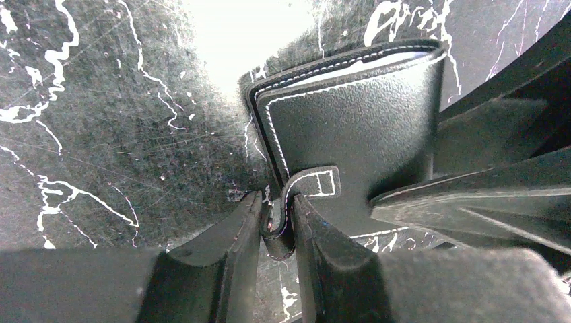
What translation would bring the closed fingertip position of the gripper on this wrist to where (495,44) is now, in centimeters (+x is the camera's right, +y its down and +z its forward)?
(12.9, -8.8, 1.9)

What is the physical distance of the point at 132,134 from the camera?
0.11m

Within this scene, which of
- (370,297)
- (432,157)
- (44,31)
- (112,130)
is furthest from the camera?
(432,157)

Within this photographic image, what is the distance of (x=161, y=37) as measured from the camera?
9.6cm

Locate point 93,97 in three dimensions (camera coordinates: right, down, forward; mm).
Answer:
(-63, -22, 96)

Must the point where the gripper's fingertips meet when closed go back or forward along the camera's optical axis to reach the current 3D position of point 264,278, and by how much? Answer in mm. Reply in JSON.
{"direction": "forward", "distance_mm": 39}

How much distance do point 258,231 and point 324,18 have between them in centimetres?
9.7

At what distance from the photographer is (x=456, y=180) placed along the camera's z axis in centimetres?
11.8

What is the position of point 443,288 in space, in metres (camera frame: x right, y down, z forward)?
(0.018, 0.013, 0.031)

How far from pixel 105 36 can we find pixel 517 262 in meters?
0.11

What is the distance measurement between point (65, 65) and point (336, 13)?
0.324 ft

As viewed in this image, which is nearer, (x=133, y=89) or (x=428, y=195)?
(x=133, y=89)

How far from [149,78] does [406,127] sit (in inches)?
3.94

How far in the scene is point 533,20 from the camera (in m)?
0.17

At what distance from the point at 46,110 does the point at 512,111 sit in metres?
0.17

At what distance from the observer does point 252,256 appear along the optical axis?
126 mm

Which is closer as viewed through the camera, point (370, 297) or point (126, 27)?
point (370, 297)

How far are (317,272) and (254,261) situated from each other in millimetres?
71

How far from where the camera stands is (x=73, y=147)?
0.333 ft

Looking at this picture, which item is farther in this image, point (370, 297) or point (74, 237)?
point (74, 237)

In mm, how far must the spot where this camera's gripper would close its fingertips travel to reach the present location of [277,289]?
87

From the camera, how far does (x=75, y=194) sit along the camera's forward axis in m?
0.11

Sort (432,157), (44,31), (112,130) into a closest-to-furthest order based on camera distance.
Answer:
1. (44,31)
2. (112,130)
3. (432,157)

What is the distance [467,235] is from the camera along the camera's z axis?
135 millimetres

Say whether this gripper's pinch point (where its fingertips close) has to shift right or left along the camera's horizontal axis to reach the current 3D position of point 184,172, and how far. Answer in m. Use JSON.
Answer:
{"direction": "left", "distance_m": 0.039}

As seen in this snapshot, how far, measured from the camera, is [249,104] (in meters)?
0.12

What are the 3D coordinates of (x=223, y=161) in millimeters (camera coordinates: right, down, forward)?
(-25, -1, 130)
